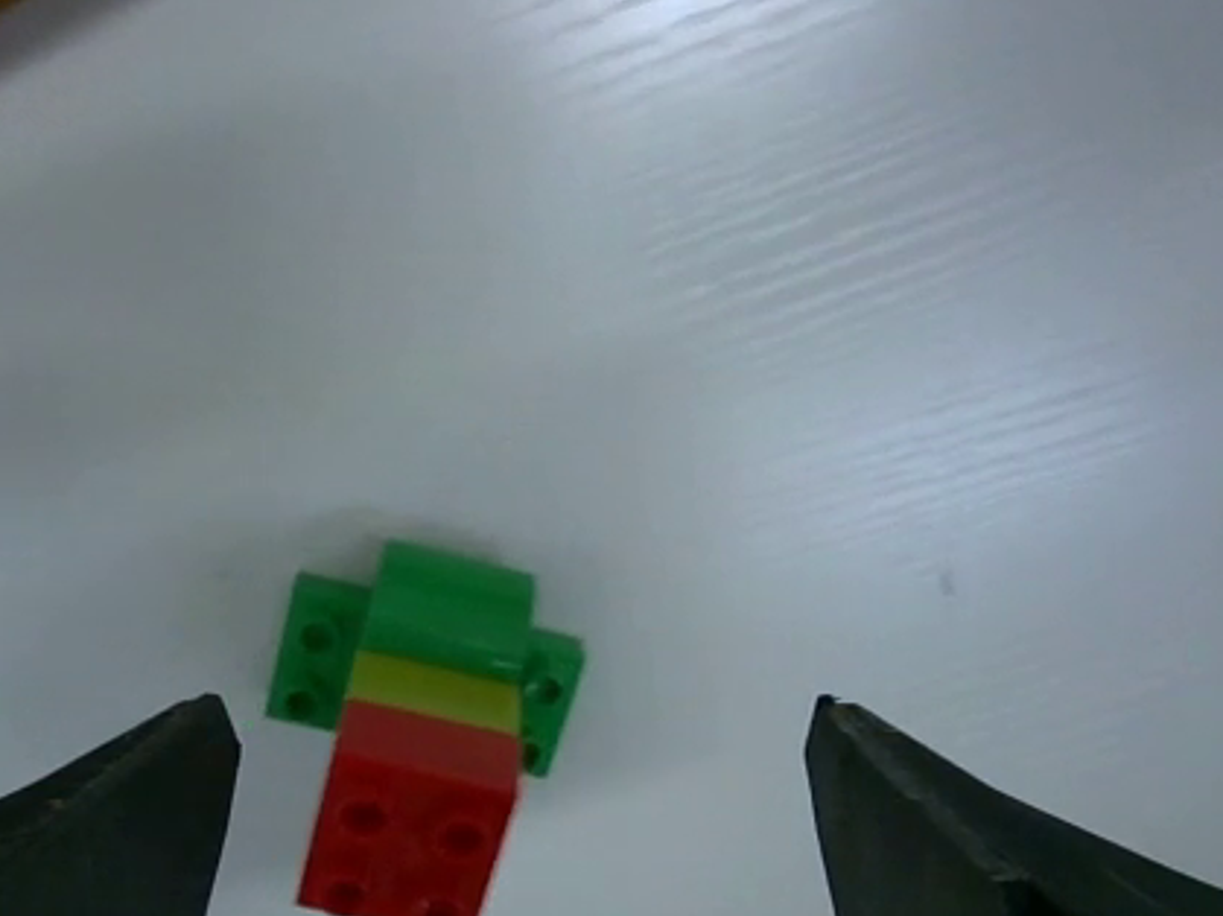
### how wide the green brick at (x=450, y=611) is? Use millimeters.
Around 31mm, I'd say.

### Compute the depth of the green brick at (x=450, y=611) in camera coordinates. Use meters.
Roughly 0.223m from the viewpoint.

